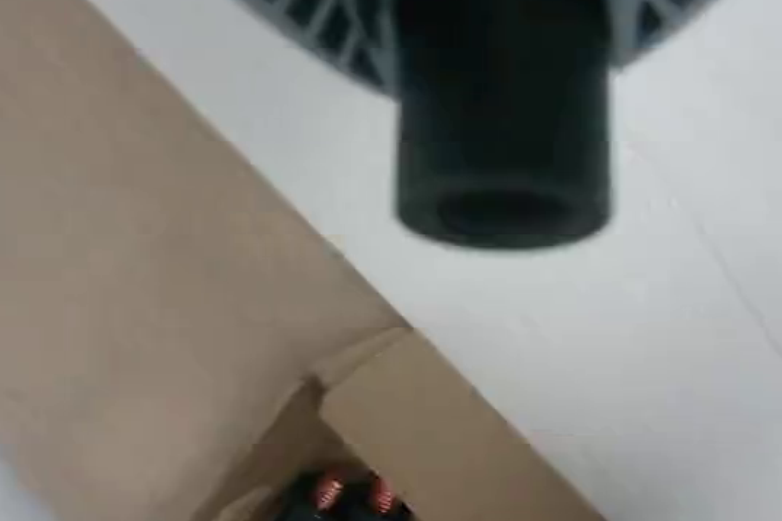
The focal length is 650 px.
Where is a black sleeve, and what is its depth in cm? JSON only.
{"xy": [503, 130], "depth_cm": 5.8}
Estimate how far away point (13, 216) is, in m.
0.270
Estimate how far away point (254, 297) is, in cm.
28.0
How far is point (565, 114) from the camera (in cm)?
5.9
